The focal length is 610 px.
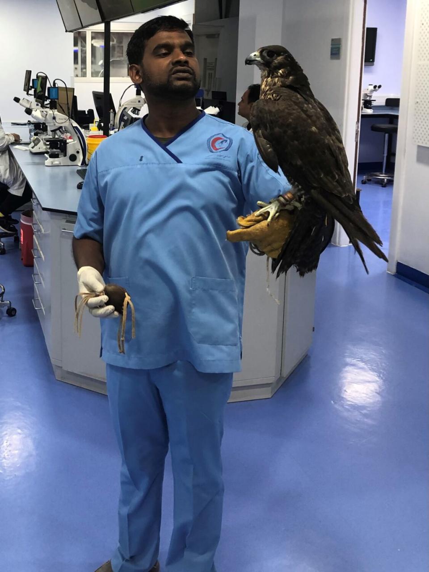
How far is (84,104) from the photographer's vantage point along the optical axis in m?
9.24

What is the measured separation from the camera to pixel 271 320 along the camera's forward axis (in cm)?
272

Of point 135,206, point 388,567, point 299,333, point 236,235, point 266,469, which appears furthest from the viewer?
point 299,333

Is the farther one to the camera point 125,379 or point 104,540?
point 104,540

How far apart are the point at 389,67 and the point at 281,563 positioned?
8816mm

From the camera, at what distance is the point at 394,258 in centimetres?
460

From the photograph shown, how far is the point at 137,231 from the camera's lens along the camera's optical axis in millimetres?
1411

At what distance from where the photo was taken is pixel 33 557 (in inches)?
73.4

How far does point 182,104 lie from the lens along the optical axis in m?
1.42

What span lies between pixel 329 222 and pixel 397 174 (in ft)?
11.9

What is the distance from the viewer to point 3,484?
2.19m

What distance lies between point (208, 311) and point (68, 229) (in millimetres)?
1506

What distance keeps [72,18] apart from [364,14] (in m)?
2.28

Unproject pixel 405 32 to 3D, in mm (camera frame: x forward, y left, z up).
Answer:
(4273, -1340, 1775)

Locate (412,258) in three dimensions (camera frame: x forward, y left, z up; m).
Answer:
(4.42, -1.43, 0.20)

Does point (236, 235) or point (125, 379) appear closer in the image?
point (236, 235)

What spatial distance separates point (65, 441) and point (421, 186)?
3000 mm

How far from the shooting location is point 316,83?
5.23 metres

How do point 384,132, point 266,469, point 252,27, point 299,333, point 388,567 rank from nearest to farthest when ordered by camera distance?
point 388,567 → point 266,469 → point 299,333 → point 252,27 → point 384,132

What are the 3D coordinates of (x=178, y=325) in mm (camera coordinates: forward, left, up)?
(1478, 88, -95)

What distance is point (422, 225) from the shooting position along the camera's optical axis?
14.0 ft

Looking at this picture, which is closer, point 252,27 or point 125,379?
point 125,379

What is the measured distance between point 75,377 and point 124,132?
176 cm
